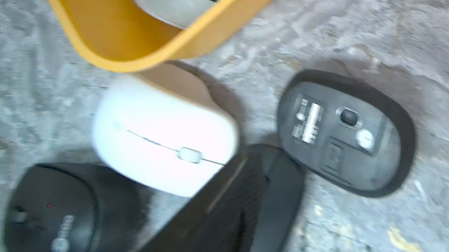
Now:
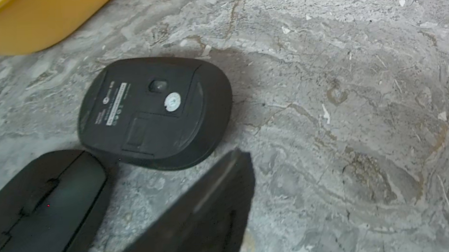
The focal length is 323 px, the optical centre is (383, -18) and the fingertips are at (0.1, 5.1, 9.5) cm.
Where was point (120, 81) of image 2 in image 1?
[311, 100]
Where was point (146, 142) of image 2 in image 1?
[343, 170]
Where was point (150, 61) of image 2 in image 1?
[335, 83]
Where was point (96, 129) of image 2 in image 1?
[294, 142]
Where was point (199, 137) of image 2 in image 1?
[392, 180]
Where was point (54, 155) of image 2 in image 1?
[258, 150]
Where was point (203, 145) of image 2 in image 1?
[393, 184]
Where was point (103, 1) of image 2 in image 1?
out of view
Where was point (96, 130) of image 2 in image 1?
[294, 143]
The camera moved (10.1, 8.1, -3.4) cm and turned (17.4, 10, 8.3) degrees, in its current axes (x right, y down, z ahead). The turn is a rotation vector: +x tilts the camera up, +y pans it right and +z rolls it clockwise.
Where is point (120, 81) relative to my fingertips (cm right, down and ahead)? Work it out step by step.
Same point in image 1: (311, 100)
Lens distortion: small
With the camera's turn undone = (311, 100) rotated by (-17.4, -10, -8.3) degrees = (259, 259)
Parallax in y = 259 − 81 = 178 px
Pixels from centre = 259 − (-18) = 277 px
Depth = (focal length × move down − pixels from centre × move ahead) ÷ parallax = (323 × 8.1 − 277 × (-3.4)) ÷ 178 = (2616.3 − (-941.8)) ÷ 178 = 3558.1 ÷ 178 = 20.0 cm
Right of the camera ≈ -16.3 cm
Down from the camera ≈ 5.8 cm
From the fingertips = (right, down, depth) − fingertips = (-16.3, 5.8, 20.0) − (0.1, 5.1, 9.5) = (-16.4, 0.7, 10.5) cm
Is that point where the fingertips would close? no
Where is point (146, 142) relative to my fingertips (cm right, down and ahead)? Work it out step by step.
Same point in image 1: (343, 170)
Lens distortion: small
With the camera's turn undone = (343, 170) rotated by (-17.4, -10, -8.3) degrees = (309, 358)
Parallax in y = 358 − 142 = 216 px
Pixels from centre = 358 − (-18) = 376 px
Depth = (focal length × move down − pixels from centre × move ahead) ÷ parallax = (323 × 8.1 − 376 × (-3.4)) ÷ 216 = (2616.3 − (-1278.4)) ÷ 216 = 3894.7 ÷ 216 = 18.0 cm
Right of the camera ≈ -13.1 cm
Down from the camera ≈ 8.4 cm
From the fingertips = (right, down, depth) − fingertips = (-13.1, 8.4, 18.0) − (0.1, 5.1, 9.5) = (-13.2, 3.3, 8.5) cm
Is that point where the fingertips would close? no
